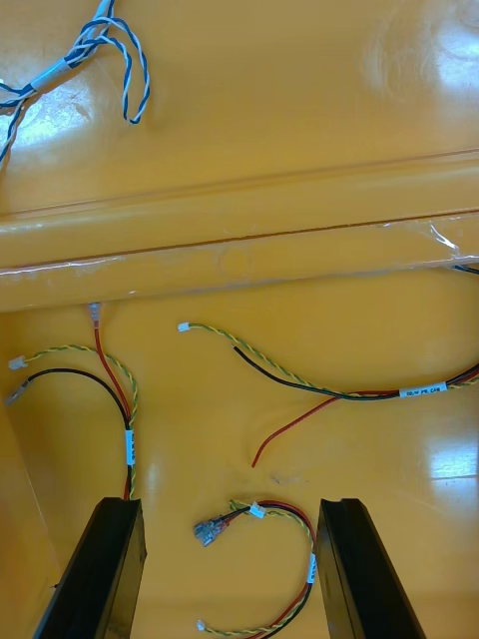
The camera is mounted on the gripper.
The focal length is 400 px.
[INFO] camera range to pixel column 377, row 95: 6.7 inches.
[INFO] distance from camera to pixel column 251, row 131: 7.0 inches.
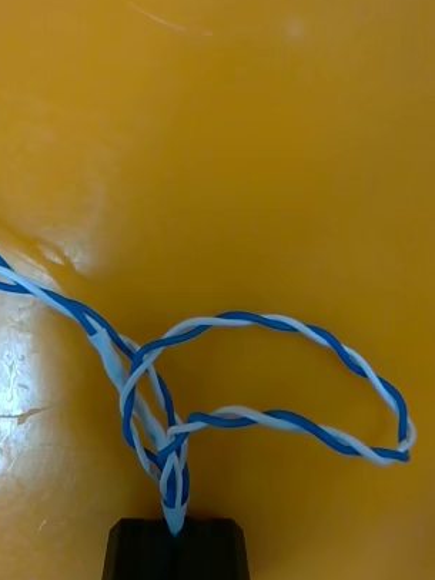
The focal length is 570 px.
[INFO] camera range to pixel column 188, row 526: 3.9 inches.
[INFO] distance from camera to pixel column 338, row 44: 2.9 inches.
